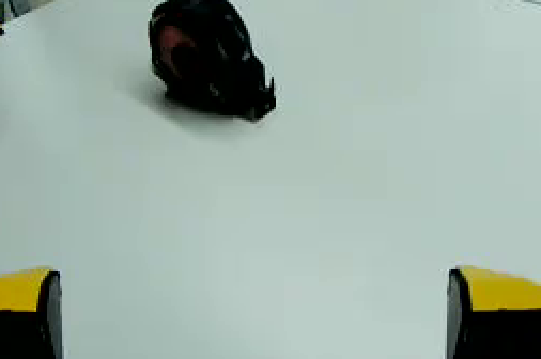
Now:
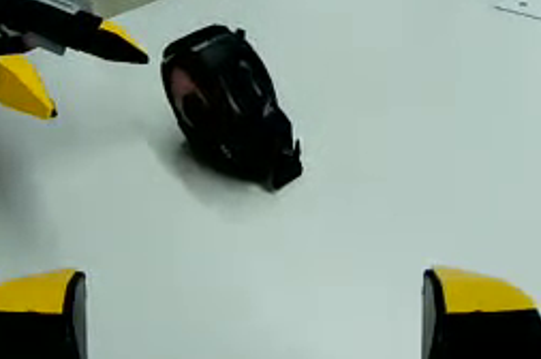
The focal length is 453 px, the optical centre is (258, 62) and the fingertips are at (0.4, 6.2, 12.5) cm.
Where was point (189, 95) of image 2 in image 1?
[179, 46]
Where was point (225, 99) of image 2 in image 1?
[215, 45]
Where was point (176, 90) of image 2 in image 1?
[164, 45]
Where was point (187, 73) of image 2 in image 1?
[178, 28]
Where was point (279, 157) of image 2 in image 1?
[257, 93]
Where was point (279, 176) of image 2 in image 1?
[259, 108]
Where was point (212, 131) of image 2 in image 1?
[201, 74]
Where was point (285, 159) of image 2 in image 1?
[262, 95]
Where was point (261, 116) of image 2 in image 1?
[241, 60]
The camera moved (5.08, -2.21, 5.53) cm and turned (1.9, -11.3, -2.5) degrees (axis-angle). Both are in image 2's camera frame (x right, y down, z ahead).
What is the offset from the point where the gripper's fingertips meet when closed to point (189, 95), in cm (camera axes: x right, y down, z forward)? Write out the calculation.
In image 1: (179, 46)
Lens distortion: small
Corrected for the turn = (179, 46) rotated by (-1.9, 11.3, 2.5) degrees = (270, 60)
Disparity in x = 270 - 189 = 81 px
Pixels from centre = 270 - 258 = 12 px
Depth = (focal length * move right - pixels from centre * move ahead) / disparity = (453 * 5.08 - 12 * 5.53) / 81 = (2301.24 - 66.36) / 81 = 2234.88 / 81 = 27.6 cm
Right of the camera = (x - centre x) * depth / focal length = (189 - 258) * 27.6 / 453 = -4.2 cm
Down from the camera = (y - centre y) * depth / focal length = (95 - 62) * 27.6 / 453 = 2.0 cm
Offset = (right, down, depth) - fingertips = (-4.2, 2.0, 27.6) - (0.4, 6.2, 12.5) = (-4.6, -4.2, 15.1) cm
Would closing now pinch that exact spot? no
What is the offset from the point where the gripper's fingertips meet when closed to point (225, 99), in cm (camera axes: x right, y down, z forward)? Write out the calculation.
In image 1: (215, 45)
Lens distortion: small
Corrected for the turn = (215, 45) rotated by (-1.9, 11.3, 2.5) degrees = (305, 60)
Disparity in x = 305 - 225 = 80 px
Pixels from centre = 305 - 258 = 47 px
Depth = (focal length * move right - pixels from centre * move ahead) / disparity = (453 * 5.08 - 47 * 5.53) / 80 = (2301.24 - 259.91) / 80 = 2041.33 / 80 = 25.5 cm
Right of the camera = (x - centre x) * depth / focal length = (225 - 258) * 25.5 / 453 = -1.9 cm
Down from the camera = (y - centre y) * depth / focal length = (99 - 62) * 25.5 / 453 = 2.1 cm
Offset = (right, down, depth) - fingertips = (-1.9, 2.1, 25.5) - (0.4, 6.2, 12.5) = (-2.3, -4.1, 13.0) cm
Would closing now pinch that exact spot? no
